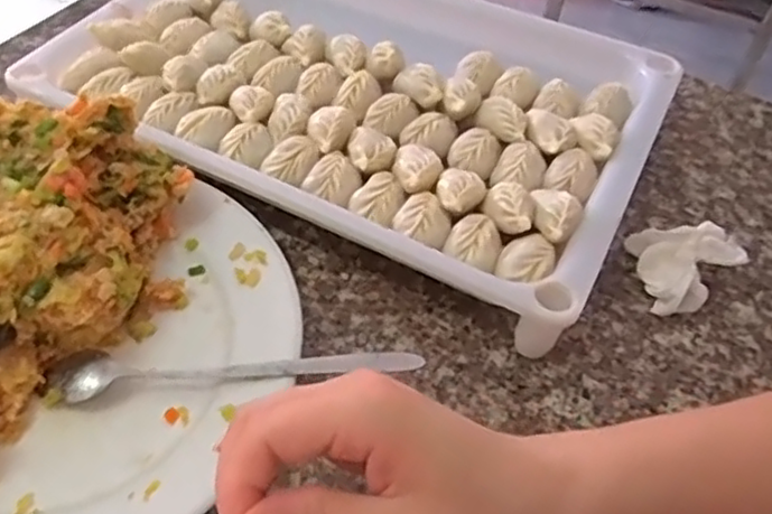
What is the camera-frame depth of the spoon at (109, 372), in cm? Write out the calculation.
Edges: (53, 374), (417, 369)
Actual span across the view ≈ 17.6 cm
Span in the image = sqrt((417 - 53)^2 + (374 - 369)^2) = 364 px
Focal length ≈ 740 px
Depth = focal length * actual span / span in the image = 740 * 17.6 / 364 = 35.8 cm
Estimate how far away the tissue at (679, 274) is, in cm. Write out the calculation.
Edges: (644, 290), (745, 250)
Actual span across the view ≈ 6.2 cm
Span in the image = sqrt((745 - 644)^2 + (290 - 250)^2) = 109 px
Depth = focal length * actual span / span in the image = 740 * 6.2 / 109 = 42.1 cm
